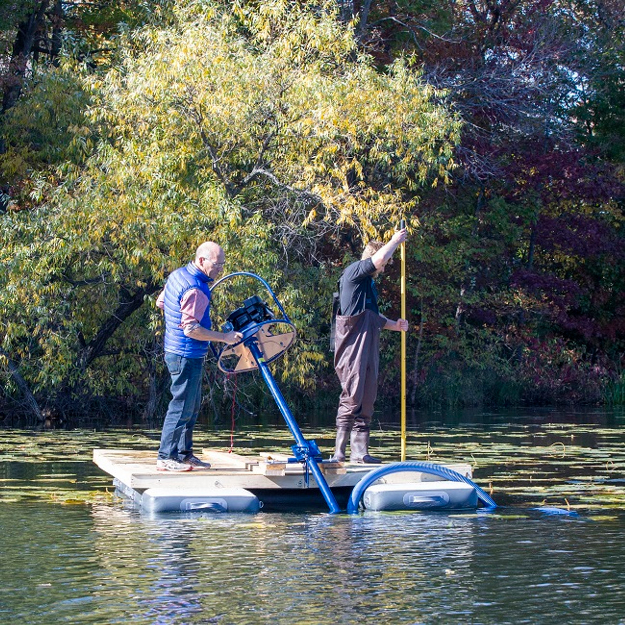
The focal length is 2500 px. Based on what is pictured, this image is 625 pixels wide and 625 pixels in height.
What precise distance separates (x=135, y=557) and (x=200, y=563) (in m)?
0.52

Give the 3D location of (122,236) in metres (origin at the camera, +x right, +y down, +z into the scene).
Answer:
(-2.59, -1.04, 34.25)

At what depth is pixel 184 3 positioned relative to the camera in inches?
1594

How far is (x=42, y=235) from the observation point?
1388 inches

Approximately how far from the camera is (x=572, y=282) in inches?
2223

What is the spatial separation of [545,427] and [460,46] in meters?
20.0

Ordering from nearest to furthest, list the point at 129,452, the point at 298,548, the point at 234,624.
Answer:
the point at 234,624 < the point at 298,548 < the point at 129,452

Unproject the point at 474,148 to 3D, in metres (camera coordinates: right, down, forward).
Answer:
(3.44, -3.49, 53.22)

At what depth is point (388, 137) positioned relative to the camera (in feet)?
124

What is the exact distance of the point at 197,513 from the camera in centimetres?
1806

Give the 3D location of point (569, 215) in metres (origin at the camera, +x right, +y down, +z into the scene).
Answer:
(5.85, -2.21, 57.03)

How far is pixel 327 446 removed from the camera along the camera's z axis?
28.6m

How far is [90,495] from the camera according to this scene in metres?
20.3

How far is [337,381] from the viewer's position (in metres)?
47.6

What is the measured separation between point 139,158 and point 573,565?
21993mm

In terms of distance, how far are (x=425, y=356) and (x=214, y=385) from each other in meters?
15.2

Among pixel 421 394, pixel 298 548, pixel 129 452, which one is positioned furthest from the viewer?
pixel 421 394

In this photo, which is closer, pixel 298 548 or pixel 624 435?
pixel 298 548

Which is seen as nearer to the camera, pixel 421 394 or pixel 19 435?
pixel 19 435

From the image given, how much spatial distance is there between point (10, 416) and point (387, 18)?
14374mm

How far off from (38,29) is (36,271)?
1640 cm

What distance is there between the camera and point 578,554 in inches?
569

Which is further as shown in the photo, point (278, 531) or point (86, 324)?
point (86, 324)
